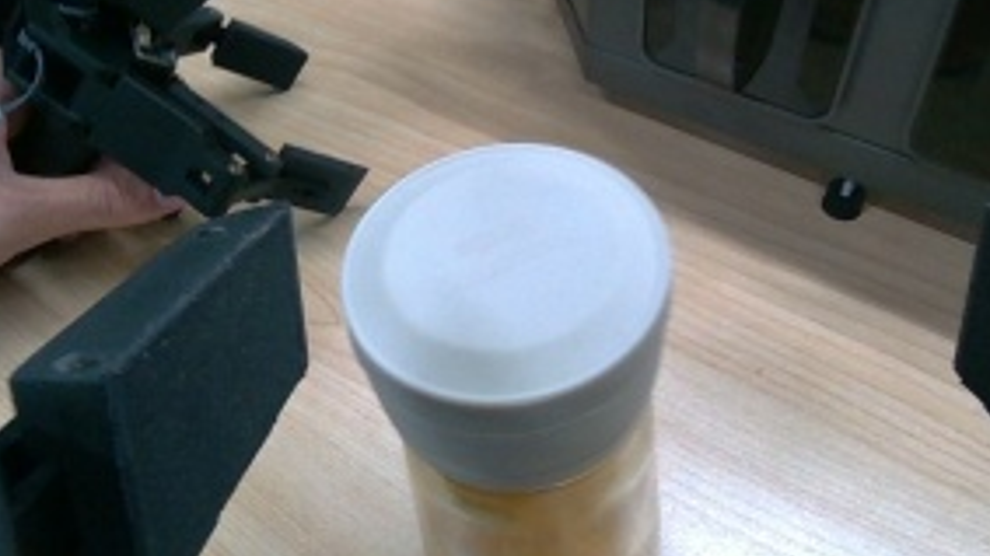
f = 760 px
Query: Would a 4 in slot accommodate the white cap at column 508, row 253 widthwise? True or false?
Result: True.
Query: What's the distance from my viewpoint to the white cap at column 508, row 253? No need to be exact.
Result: 0.13 m.
